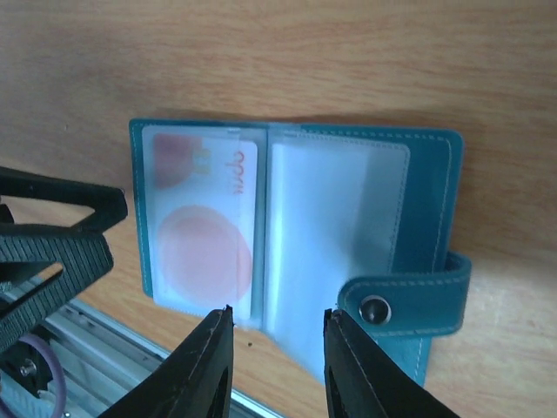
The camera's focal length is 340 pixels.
Q1. Is the card holder at (x=431, y=192) nearer the camera than the table at (x=278, y=61) is?
[a] No
[b] Yes
A1. b

Q2. Is pixel (x=396, y=303) nearer the camera than pixel (x=385, y=122) is?
[a] No
[b] Yes
A2. b

Q3. Is pixel (x=470, y=28) nearer the camera than pixel (x=285, y=85) is?
[a] Yes
[b] No
A3. a

Q4. Is pixel (x=124, y=206) nearer the camera than pixel (x=184, y=358) is?
[a] No
[b] Yes
A4. a

Q5. Find the distance between pixel (x=383, y=61) and the camera.
[a] 12.2 cm
[b] 5.9 cm
A5. a

Q6. For the log: distance between the card holder at (x=431, y=192) and pixel (x=285, y=85)?
[a] 7.2 cm
[b] 15.8 cm
A6. a

Q7. Could you tell me how far apart pixel (x=383, y=61) and the table at (x=278, y=61) really are?
[a] 4.2 cm
[b] 2.3 cm
[c] 7.9 cm
A7. a

